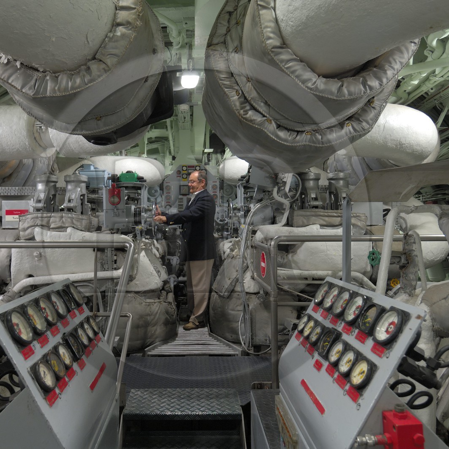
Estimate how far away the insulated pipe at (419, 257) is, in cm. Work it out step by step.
Edge pixels: (412, 230), (426, 288)
Actual size ~ 36.9 cm
Apparent size = sqrt((426 - 412)**2 + (288 - 230)**2) = 60 px
Focal length ~ 390 px
Distance from the camera = focal length * actual size / apparent size = 390 * 36.9 / 60 = 239.8 cm
